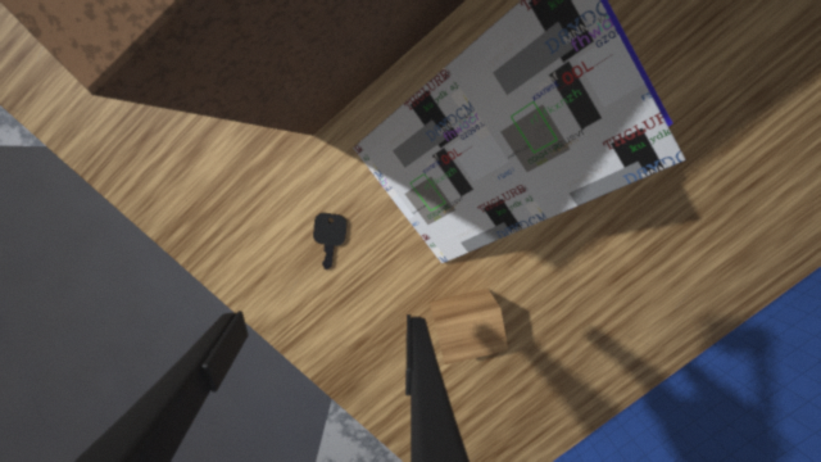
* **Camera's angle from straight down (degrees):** 13
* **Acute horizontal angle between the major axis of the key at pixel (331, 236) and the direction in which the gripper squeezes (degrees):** 83
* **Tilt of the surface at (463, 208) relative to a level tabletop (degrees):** 33
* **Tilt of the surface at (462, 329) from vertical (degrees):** 90
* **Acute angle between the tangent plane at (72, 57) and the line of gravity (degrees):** 90
